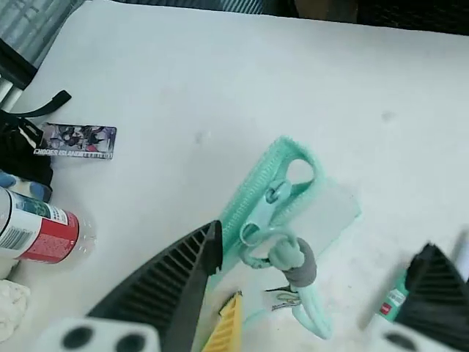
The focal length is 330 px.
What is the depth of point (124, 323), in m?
0.082
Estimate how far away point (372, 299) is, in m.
0.302
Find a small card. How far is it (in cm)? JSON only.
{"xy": [77, 140], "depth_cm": 45.1}
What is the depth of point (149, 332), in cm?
7.8
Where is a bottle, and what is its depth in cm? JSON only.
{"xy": [37, 228], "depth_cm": 33.0}
